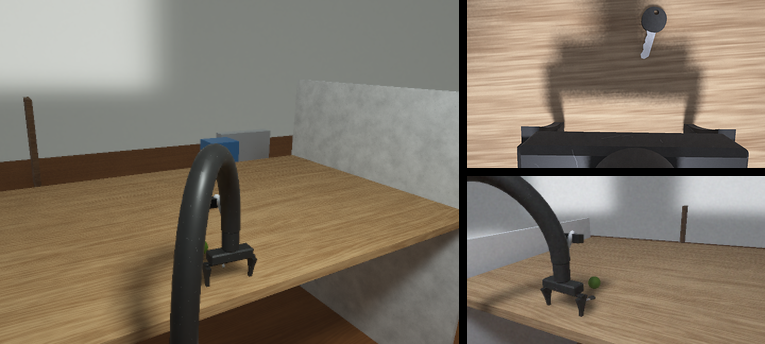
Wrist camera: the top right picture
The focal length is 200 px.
(1) What depth does the camera see the spot at pixel (480,31) at in meters? No need to be exact. Just the number.
Solution: 0.16
(2) I'm checking: the key at (652,27) further than 0.2 meters from the camera?
Solution: no
(3) How far is the spot at pixel (545,125) from where the picture was taken in meters? No need to be exact. Just the number.
Solution: 0.17
